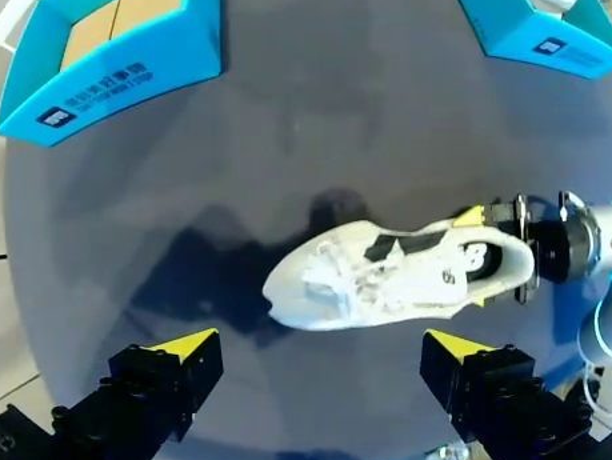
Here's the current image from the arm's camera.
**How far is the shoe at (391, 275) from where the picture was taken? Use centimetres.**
Somewhere near 25.1 centimetres.

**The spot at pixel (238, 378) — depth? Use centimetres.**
Depth: 34.5 centimetres.

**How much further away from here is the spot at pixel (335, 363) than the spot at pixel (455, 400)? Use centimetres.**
The gap is 27.1 centimetres.

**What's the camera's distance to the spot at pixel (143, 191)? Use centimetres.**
It's about 33.8 centimetres away.

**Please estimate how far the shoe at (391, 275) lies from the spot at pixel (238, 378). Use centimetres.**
It's about 25.6 centimetres.

